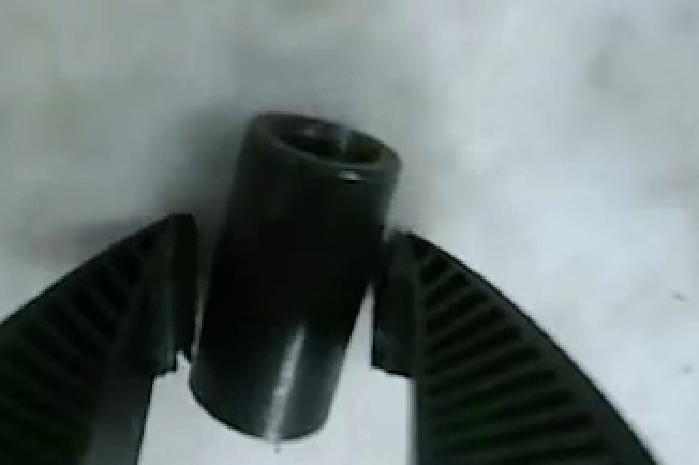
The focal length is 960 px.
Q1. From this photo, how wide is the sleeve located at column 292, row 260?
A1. 2.0 centimeters

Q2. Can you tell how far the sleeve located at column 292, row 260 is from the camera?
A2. 11.9 centimeters

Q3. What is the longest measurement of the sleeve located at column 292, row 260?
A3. 4.1 centimeters

